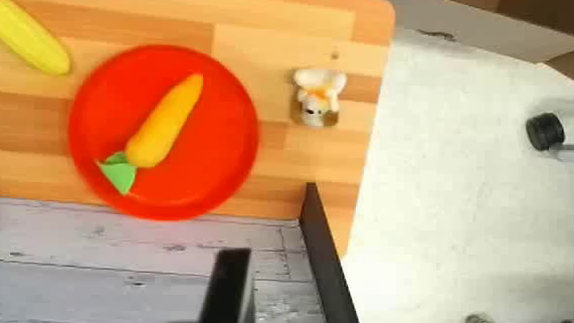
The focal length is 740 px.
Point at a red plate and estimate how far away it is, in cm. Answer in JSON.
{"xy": [221, 161], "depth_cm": 74.2}
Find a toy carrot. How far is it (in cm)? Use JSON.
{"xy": [167, 124], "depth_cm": 68.3}
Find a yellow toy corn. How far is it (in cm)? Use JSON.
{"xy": [24, 35], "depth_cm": 64.8}
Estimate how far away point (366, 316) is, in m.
1.49
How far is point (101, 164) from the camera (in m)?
0.70
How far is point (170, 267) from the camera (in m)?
0.68
